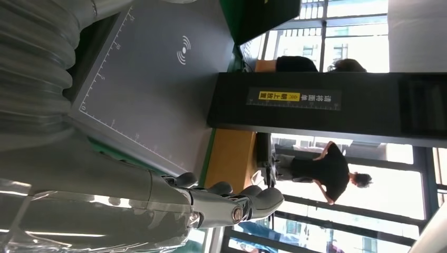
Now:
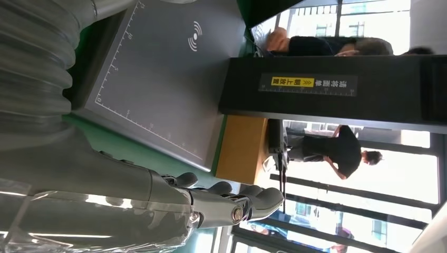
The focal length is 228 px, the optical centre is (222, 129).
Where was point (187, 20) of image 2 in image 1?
[177, 35]
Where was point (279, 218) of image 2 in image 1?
[269, 236]
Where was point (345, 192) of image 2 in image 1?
[334, 209]
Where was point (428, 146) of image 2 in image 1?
[411, 162]
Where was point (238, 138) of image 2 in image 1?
[226, 152]
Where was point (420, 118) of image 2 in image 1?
[400, 132]
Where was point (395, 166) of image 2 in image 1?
[382, 184]
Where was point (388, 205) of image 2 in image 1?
[377, 222]
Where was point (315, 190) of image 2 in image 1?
[305, 207]
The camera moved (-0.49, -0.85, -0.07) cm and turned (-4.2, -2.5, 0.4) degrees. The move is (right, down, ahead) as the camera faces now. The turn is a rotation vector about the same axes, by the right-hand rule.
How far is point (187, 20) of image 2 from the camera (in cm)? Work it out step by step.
Same point in image 1: (177, 35)
Lens distortion: small
With the camera's turn undone = (177, 35) rotated by (4.2, 2.5, -0.4) degrees = (185, 16)
Shift in y = 16 − 20 = -4 px, too small to triangulate
Depth ≈ 41.2 cm
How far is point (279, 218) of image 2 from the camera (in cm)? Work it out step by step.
Same point in image 1: (269, 236)
Lens distortion: small
With the camera's turn undone = (269, 236) rotated by (4.2, 2.5, -0.4) degrees = (279, 217)
Shift in y = 217 − 218 = -1 px, too small to triangulate
Depth ≈ 314.2 cm
